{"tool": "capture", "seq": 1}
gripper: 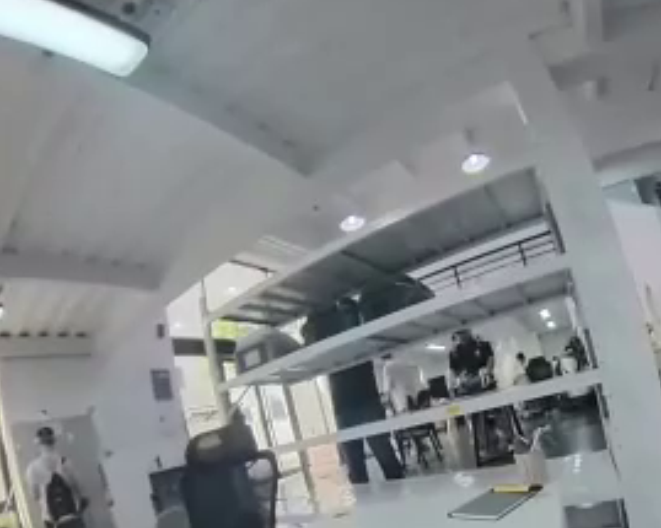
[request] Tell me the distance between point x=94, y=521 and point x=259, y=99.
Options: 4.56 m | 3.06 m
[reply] 4.56 m
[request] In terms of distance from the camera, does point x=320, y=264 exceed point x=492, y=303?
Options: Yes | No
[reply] Yes
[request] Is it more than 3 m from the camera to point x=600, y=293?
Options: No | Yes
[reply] No
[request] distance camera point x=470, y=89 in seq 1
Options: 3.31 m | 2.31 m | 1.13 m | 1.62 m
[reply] 2.31 m
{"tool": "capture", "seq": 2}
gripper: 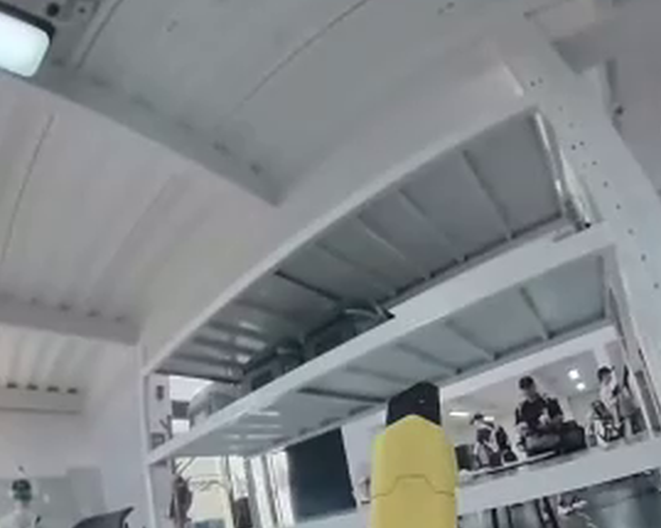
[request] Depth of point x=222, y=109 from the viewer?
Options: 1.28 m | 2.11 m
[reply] 2.11 m
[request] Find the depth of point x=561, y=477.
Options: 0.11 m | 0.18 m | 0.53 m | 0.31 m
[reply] 0.53 m
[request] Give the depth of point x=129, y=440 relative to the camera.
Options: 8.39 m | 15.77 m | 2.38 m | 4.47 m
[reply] 4.47 m
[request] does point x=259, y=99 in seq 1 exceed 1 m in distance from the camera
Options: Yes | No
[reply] Yes
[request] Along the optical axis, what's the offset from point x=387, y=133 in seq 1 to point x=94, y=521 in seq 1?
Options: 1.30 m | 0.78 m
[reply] 0.78 m
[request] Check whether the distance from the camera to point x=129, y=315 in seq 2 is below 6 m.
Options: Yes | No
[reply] Yes
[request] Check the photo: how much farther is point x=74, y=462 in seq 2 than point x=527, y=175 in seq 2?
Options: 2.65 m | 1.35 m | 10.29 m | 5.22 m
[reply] 2.65 m
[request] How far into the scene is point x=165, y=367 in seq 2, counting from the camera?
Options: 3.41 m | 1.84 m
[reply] 1.84 m
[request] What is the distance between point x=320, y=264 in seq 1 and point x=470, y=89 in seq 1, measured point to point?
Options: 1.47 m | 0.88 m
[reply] 1.47 m
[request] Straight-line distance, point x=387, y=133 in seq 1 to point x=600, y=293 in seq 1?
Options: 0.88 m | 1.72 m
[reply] 1.72 m
